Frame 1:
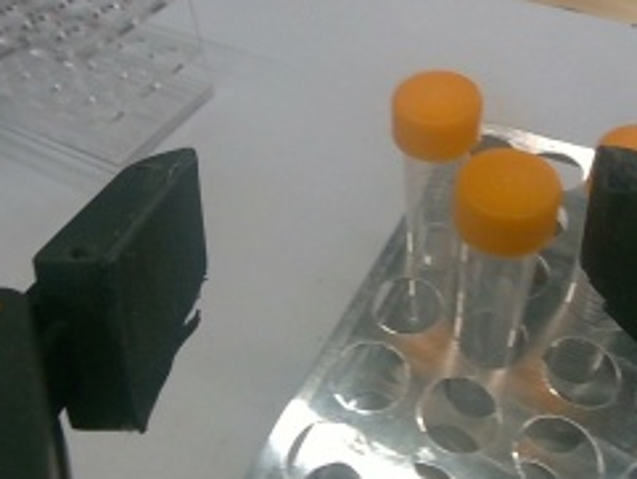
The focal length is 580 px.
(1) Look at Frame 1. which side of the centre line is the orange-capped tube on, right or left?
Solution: right
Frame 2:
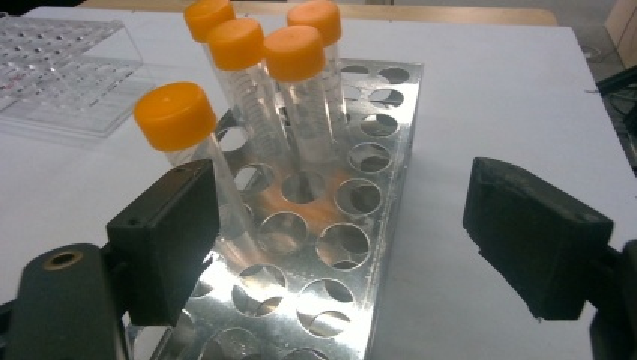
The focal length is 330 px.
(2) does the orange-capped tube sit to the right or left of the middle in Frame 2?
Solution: left
